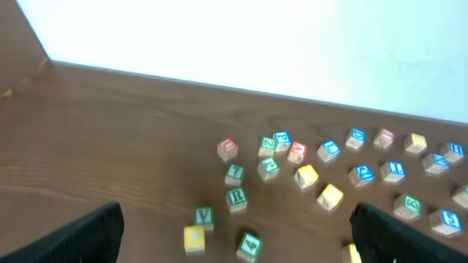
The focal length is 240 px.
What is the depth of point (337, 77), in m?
0.575
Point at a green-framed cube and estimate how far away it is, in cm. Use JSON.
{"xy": [203, 220], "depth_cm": 37.8}
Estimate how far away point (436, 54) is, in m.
0.505
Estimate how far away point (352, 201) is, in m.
0.457
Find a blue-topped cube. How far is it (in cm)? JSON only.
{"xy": [281, 137], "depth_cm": 50.0}
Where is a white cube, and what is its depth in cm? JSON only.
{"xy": [452, 150], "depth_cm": 52.7}
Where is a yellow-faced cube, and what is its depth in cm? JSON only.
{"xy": [330, 198], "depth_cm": 42.5}
